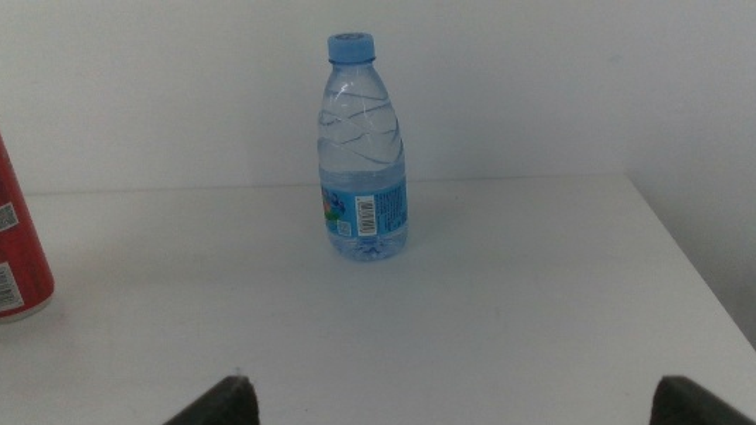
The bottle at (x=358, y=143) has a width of 2.5 inches.
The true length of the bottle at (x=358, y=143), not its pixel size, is 6.6 inches.
